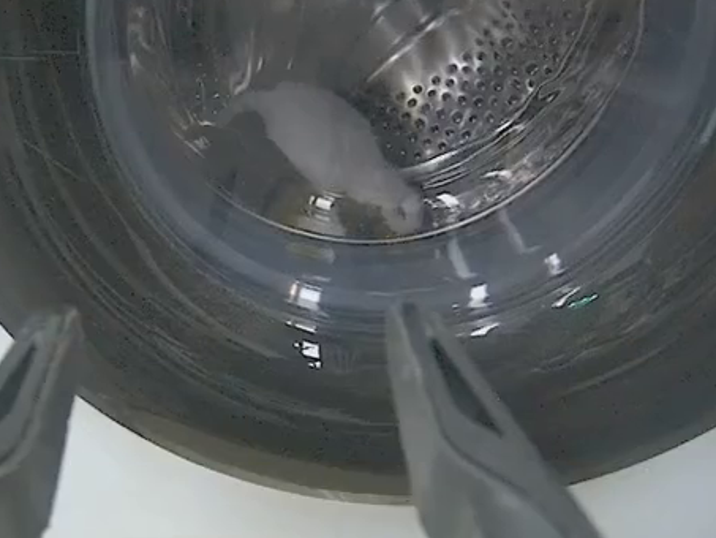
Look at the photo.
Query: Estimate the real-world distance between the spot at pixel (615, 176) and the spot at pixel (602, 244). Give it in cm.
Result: 3.6 cm
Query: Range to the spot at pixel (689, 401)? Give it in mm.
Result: 418 mm
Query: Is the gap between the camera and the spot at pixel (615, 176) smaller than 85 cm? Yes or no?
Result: Yes
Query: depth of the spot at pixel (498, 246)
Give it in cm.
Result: 45.6 cm
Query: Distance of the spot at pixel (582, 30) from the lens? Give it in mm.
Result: 414 mm
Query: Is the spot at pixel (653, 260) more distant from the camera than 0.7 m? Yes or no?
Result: No
